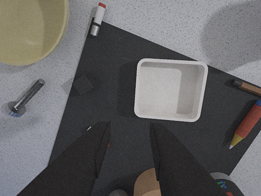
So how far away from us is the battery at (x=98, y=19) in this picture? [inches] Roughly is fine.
8
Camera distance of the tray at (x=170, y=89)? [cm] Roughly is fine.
23
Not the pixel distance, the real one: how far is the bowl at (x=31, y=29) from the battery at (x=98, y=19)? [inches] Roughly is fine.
4
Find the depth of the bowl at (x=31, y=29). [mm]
230
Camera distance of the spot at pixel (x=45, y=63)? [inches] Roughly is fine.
10
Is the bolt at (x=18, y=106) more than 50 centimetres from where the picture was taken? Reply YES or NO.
NO.
